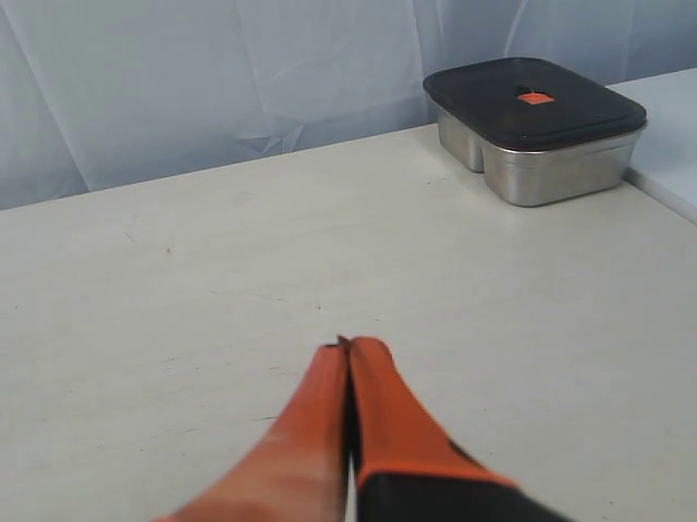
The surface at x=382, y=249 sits 467 millimeters from the camera.
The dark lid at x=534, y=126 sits 467 millimeters from the camera.
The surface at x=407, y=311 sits 397 millimeters from the camera.
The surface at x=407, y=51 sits 674 millimeters from the camera.
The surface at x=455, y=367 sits 348 millimeters from the camera.
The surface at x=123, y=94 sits 653 millimeters from the camera.
